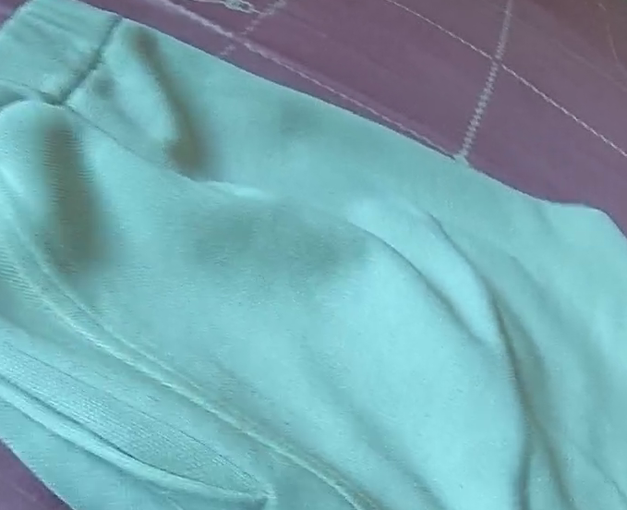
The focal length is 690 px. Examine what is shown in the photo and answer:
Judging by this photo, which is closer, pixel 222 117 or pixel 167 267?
pixel 167 267

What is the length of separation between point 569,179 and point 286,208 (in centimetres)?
26.9

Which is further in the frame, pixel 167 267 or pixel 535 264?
pixel 535 264

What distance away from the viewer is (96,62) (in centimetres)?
26.2

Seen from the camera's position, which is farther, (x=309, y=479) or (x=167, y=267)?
(x=167, y=267)

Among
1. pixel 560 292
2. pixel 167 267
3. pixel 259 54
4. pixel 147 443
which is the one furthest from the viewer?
pixel 259 54

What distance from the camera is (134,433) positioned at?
0.169 metres

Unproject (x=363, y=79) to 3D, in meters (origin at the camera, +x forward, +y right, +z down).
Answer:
(0.425, 0.033, -0.111)

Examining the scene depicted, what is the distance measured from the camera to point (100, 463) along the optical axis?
0.167 metres

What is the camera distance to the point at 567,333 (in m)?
0.312

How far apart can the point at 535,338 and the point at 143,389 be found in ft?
0.614

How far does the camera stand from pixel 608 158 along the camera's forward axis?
1.616ft

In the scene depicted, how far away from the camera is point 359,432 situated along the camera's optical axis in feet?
0.693

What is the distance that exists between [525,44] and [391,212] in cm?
35.3

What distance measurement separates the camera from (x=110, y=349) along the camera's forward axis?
19.0cm

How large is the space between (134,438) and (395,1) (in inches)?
17.76

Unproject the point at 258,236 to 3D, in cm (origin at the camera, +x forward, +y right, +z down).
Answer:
(23.7, -1.9, -0.7)

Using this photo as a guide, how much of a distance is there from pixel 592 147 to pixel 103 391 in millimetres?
436

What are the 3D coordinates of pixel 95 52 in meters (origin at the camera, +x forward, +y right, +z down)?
(0.264, -0.085, -0.086)

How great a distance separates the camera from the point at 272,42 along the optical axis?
1.372 ft

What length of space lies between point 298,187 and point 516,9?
47.8cm

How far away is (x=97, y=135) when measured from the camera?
22.5 cm

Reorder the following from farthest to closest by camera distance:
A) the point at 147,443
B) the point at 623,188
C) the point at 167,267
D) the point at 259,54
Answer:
the point at 623,188
the point at 259,54
the point at 167,267
the point at 147,443
